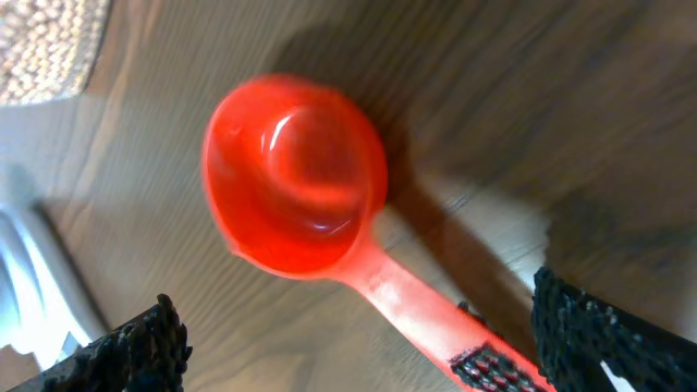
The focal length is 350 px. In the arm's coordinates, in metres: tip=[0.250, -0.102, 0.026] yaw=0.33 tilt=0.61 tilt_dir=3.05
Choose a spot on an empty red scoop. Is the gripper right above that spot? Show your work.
Empty red scoop: at (296, 173)
Where the gripper would land: (405, 272)
Offset right in the image ≈ -0.042 m
Offset up in the image ≈ 0.034 m
Image right, in the arm's axes = (cos(yaw), sin(yaw)) = (cos(0.33), sin(0.33)) = (0.946, 0.324)
Image up, in the arm's axes = (-sin(yaw), cos(yaw)) = (-0.324, 0.946)
Move = offset right × image right + offset up × image up = -0.042 × (0.946, 0.324) + 0.034 × (-0.324, 0.946) = (-0.051, 0.019) m
Goal = tip + move = (0.250, -0.102) + (-0.051, 0.019) = (0.199, -0.083) m
Length of the move = √((-0.051)² + 0.019²) = 0.054 m
Lined up (within 0.02 m)? 0.054 ≥ 0.02, so no
